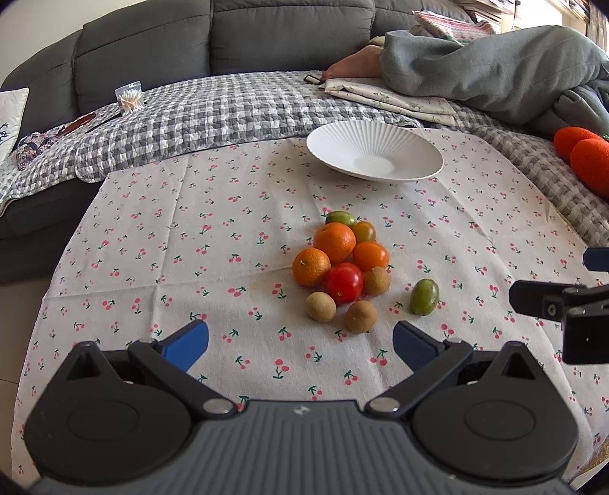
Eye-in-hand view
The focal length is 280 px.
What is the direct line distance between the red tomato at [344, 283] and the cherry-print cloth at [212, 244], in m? 0.168 m
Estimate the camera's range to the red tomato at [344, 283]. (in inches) 9.9 in
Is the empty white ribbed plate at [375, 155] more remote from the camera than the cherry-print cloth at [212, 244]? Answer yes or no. yes
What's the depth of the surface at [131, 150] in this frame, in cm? 46.9 cm
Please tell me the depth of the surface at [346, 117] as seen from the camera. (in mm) 519 mm
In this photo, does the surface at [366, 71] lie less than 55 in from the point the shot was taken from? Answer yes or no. yes
